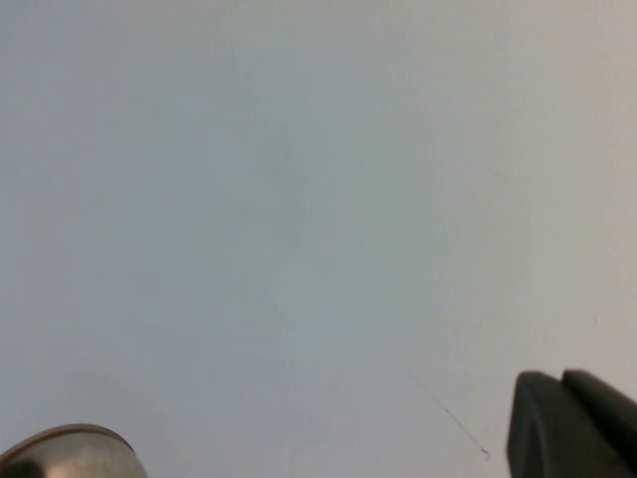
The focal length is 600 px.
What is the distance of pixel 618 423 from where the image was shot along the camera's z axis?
0.094 meters

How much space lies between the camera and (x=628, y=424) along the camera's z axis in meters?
0.094
